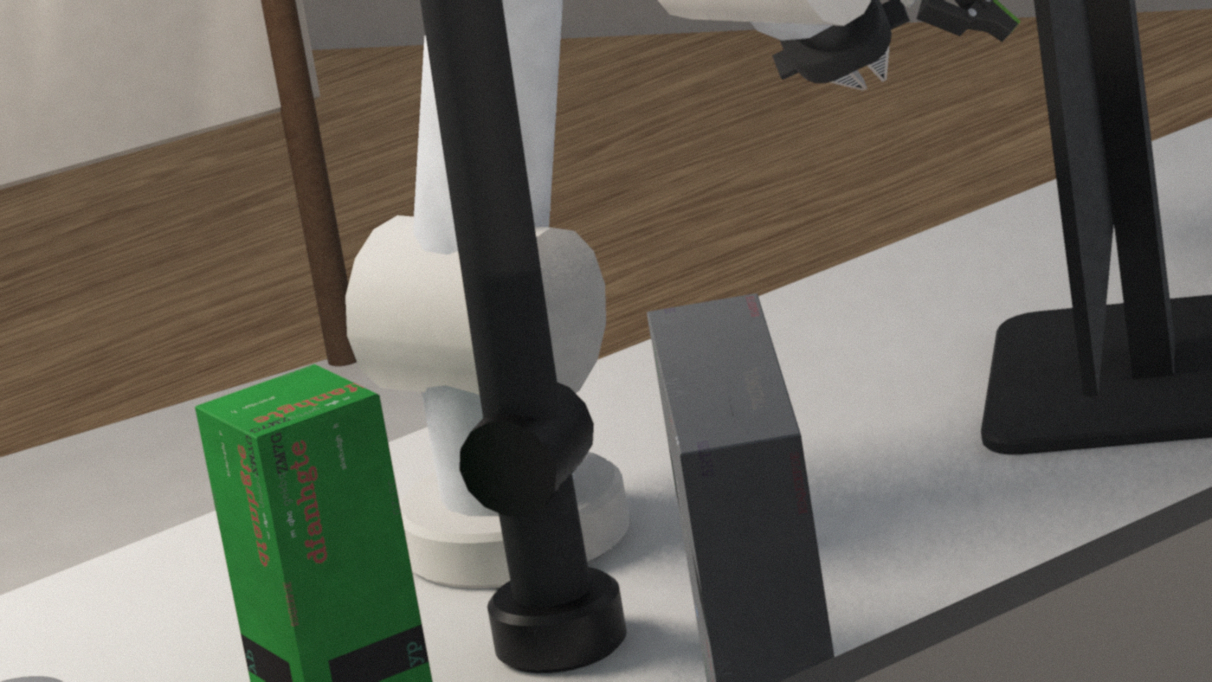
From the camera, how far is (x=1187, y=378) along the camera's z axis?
2632mm

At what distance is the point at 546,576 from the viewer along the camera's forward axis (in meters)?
2.387

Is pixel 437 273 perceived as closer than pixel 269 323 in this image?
Yes

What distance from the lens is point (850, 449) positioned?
8.646 ft

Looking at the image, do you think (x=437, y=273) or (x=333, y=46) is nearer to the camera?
(x=437, y=273)

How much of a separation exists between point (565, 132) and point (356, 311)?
3051 mm

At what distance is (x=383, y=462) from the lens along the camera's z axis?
7.509 ft

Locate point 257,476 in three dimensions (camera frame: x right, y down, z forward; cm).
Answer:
(-18.2, 7.1, 226.0)

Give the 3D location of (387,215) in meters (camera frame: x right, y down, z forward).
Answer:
(-0.271, -0.156, 5.348)

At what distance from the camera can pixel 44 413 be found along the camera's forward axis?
15.958 ft

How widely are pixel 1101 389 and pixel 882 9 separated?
1.011 ft

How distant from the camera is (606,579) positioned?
2.417 metres

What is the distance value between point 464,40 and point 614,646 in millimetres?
360

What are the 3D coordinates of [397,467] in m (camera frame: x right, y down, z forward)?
(-0.131, 0.080, 2.724)

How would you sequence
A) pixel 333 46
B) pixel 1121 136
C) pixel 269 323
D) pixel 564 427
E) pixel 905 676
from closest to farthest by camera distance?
pixel 905 676 → pixel 564 427 → pixel 1121 136 → pixel 269 323 → pixel 333 46

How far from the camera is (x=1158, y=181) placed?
9.885 feet

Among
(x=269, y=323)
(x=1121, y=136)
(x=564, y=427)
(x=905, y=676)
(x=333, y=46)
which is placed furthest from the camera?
(x=333, y=46)

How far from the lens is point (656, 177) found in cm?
532.1

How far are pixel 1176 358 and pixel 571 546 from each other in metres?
0.474

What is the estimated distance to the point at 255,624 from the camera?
232.7 cm

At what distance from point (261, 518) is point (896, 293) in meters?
0.725

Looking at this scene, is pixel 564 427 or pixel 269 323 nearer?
pixel 564 427

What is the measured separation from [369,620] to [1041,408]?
51.4 cm
